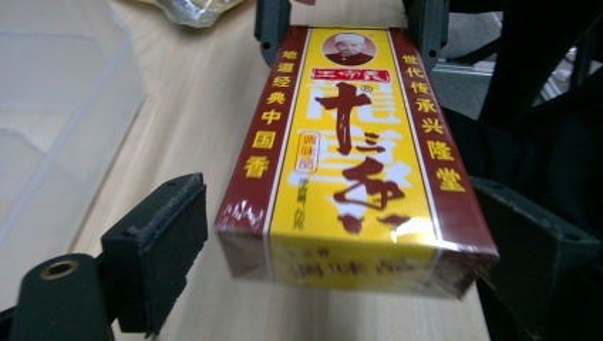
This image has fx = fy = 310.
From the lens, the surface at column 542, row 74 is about 38 cm away.
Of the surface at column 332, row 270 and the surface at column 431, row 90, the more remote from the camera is the surface at column 431, row 90.
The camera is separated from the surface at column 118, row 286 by 6 cm.
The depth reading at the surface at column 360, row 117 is 9 cm.
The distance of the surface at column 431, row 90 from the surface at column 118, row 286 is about 11 cm.
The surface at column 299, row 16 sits 32 cm from the camera.
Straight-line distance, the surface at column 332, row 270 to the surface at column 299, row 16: 30 cm.
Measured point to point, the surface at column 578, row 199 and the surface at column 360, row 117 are 24 cm apart.
